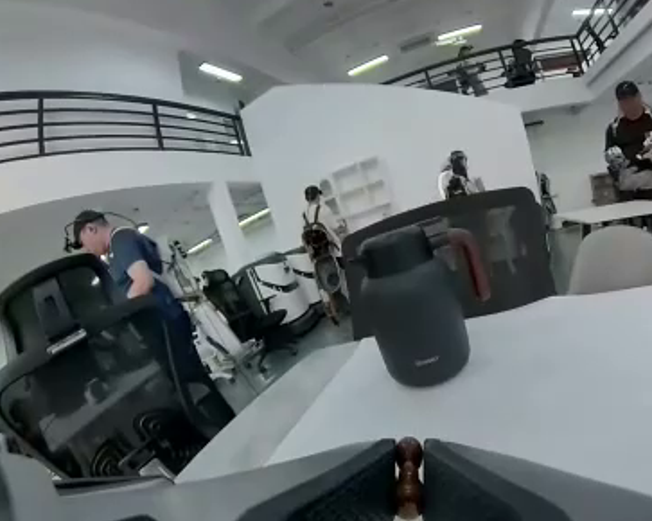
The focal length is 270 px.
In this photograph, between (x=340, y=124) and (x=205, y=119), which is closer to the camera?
(x=340, y=124)

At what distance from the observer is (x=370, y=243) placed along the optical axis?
346mm

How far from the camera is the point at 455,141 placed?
9.483 ft

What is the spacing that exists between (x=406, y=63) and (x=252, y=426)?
285.55 inches

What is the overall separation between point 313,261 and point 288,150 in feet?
5.770

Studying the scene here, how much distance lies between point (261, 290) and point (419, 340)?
291.8 centimetres

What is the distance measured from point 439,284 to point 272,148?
4265mm

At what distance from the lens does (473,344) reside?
37.0 cm

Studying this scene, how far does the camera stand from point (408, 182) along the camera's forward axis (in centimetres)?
323.9

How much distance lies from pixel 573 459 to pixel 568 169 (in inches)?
199.33

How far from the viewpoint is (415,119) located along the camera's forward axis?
3.059 metres

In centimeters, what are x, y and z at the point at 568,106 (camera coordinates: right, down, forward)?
(344.7, -265.7, 296.7)

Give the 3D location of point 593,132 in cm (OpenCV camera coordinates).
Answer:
(397.4, -236.9, 290.1)

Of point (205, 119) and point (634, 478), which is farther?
point (205, 119)

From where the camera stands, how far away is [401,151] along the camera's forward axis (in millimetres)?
3208

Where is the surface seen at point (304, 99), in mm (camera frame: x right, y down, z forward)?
(-386, -2200, 3723)

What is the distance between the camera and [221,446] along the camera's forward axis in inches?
15.18

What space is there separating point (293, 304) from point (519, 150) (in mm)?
3189

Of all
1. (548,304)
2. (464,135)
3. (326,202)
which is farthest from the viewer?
(326,202)

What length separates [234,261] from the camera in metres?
3.778

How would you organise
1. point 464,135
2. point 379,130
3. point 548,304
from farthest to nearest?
point 379,130, point 464,135, point 548,304

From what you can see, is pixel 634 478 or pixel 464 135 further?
pixel 464 135

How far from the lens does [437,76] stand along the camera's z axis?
402.1 centimetres
